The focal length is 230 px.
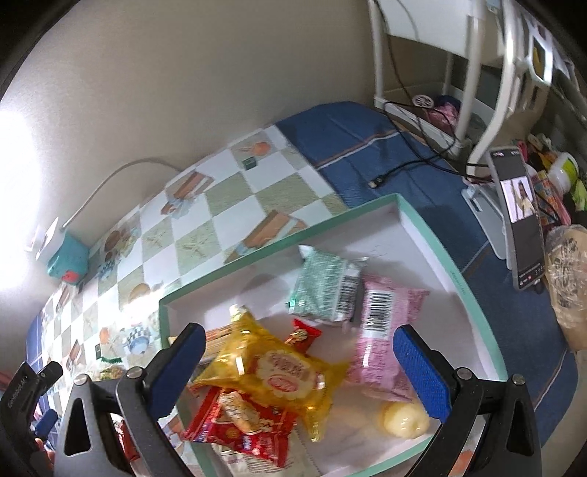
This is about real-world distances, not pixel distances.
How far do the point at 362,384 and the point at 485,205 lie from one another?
0.908ft

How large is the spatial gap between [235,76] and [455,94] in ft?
2.03

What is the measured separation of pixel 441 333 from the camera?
178 mm

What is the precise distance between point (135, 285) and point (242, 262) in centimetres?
19.6

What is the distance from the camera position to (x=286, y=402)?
13.6 centimetres

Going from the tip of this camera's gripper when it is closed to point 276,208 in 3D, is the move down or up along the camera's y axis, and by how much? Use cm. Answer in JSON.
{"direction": "up", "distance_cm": 9.9}

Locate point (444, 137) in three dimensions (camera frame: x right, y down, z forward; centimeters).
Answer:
(25.5, -21.2, 29.0)

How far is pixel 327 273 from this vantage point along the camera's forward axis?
0.644 ft

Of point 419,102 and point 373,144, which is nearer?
point 373,144

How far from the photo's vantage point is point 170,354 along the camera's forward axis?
0.245 ft

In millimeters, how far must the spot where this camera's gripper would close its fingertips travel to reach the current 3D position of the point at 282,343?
44

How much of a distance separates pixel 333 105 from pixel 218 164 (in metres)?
0.26

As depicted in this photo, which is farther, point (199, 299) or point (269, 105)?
point (269, 105)

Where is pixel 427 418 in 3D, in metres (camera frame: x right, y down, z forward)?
(0.100, 0.124, 0.120)

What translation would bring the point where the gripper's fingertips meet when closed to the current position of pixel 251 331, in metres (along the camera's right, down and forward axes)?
(-0.036, 0.019, 0.034)

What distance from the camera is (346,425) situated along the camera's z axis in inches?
6.23

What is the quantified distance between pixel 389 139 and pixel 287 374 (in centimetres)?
35.2

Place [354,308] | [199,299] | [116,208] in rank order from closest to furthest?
[354,308], [199,299], [116,208]

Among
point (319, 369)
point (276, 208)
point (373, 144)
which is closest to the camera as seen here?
point (319, 369)

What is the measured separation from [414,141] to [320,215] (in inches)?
8.79

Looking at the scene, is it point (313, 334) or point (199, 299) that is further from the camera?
point (199, 299)

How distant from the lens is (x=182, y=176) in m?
0.34

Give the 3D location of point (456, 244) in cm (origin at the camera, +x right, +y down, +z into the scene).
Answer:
(18.5, -1.6, 21.5)

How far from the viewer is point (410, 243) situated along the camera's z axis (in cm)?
22.5

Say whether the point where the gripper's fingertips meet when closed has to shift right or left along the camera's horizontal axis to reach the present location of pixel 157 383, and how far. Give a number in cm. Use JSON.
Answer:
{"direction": "left", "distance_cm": 5.1}

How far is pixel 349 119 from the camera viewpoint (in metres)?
0.35

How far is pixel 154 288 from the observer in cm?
26.3
